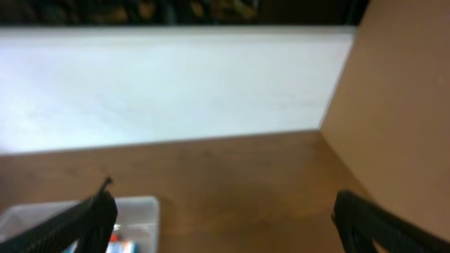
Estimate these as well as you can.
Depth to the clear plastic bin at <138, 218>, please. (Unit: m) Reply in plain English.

0.56 meters from the camera.

